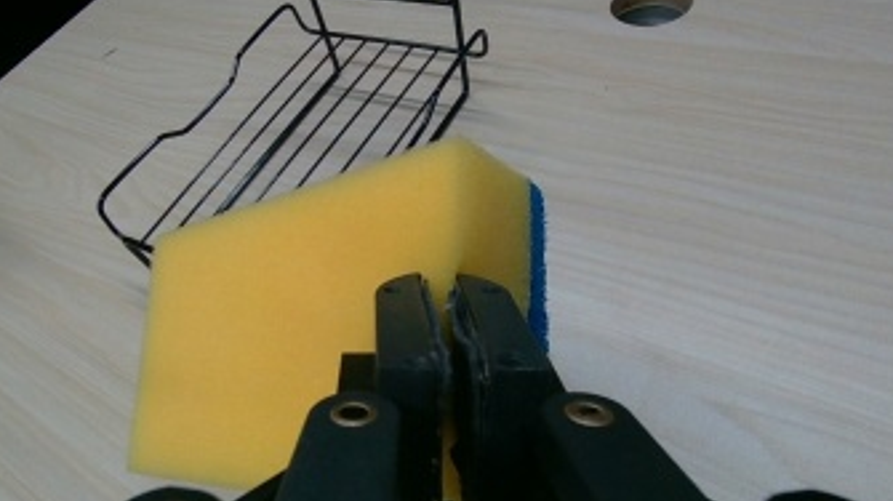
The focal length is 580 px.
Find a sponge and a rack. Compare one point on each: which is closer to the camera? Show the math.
Sponge: at (270, 273), depth: about 15.6 cm
Rack: at (369, 94), depth: about 39.9 cm
Depths: 15.6 < 39.9
Answer: sponge
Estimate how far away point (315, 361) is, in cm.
13.4
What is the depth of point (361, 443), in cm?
6.6
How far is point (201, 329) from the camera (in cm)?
17.1
